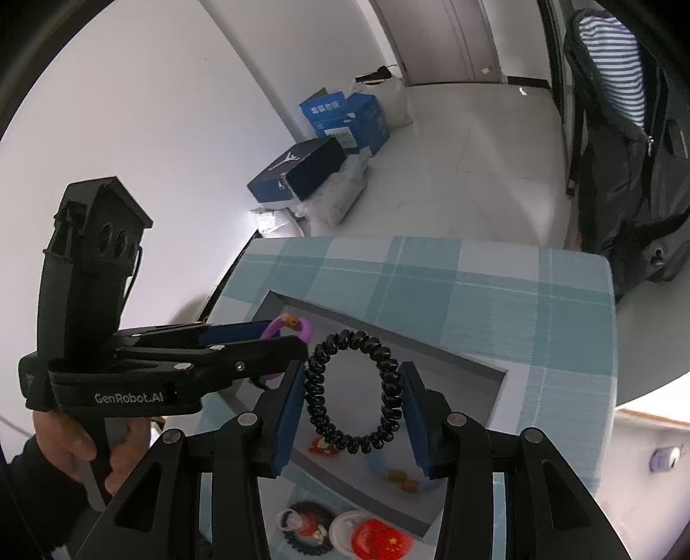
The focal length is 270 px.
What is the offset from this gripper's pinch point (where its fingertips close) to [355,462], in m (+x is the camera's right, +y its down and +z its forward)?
(0.002, 0.084, 0.040)

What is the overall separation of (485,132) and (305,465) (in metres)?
1.432

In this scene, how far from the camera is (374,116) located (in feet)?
3.549

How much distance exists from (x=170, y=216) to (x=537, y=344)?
104.3 cm

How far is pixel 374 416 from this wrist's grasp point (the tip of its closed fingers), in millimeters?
76

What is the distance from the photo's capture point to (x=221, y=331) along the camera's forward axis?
16.7 centimetres

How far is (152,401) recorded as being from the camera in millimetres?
73

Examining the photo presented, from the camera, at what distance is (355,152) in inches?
46.59

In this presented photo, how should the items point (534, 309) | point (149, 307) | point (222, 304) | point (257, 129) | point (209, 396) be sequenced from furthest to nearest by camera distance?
point (257, 129), point (149, 307), point (222, 304), point (209, 396), point (534, 309)

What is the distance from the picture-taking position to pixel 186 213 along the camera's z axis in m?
0.806

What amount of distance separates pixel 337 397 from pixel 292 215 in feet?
3.061

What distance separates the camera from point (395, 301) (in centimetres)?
22.8

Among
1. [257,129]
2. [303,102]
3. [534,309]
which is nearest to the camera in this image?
[534,309]

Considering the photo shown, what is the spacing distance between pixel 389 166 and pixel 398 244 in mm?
995

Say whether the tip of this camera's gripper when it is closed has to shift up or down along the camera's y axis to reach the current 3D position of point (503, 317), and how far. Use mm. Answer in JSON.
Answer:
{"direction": "up", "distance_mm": 22}

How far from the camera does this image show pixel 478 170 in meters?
0.881

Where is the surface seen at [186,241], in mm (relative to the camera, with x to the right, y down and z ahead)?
(-618, -216, 836)

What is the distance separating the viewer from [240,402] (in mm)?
187

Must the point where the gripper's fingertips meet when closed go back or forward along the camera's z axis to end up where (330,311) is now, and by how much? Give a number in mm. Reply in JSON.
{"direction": "forward", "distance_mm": 46}

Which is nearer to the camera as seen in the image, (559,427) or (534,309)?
(559,427)

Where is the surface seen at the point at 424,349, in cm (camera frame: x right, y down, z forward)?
(4.1, 2.8, 14.4)

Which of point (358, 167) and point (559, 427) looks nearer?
point (559, 427)

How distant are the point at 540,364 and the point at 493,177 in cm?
94.1

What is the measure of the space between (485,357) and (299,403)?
0.460 feet

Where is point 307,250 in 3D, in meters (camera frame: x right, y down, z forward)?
(-0.052, -0.058, 0.308)

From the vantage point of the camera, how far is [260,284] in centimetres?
31.3

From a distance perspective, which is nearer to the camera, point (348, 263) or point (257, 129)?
point (348, 263)
